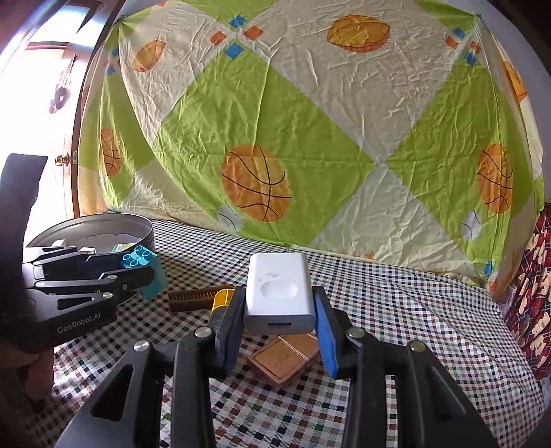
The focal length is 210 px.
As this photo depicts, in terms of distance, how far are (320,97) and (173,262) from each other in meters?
0.405

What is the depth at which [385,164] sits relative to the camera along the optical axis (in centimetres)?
34.6

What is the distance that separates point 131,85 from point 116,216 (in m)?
0.411

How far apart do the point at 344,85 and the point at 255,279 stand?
1.284ft

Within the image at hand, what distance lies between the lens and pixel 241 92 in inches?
13.98

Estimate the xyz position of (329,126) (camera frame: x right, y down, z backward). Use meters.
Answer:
(0.095, -0.206, -0.347)

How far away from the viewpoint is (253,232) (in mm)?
478

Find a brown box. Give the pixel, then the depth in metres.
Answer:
(285,358), 0.172 metres

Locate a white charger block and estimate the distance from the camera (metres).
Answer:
[280,293], 0.108 metres

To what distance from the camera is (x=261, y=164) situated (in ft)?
1.317

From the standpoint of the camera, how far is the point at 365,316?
0.866ft

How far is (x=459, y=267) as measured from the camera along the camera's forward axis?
339mm

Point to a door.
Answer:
(45, 103)

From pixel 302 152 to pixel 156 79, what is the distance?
1.474 ft

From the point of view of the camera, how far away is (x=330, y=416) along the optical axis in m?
0.127

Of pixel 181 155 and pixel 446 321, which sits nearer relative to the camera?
pixel 446 321

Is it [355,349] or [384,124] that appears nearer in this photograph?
[355,349]

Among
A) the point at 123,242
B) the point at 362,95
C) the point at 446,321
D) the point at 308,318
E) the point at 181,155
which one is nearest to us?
the point at 308,318

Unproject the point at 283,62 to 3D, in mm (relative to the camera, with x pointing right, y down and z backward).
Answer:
(11, -347, -316)

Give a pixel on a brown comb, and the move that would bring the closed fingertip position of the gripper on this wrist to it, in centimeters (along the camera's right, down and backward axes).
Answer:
(193, 299), offset (-10.5, 4.1, -10.9)

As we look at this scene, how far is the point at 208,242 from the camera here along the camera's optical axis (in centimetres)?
43.6
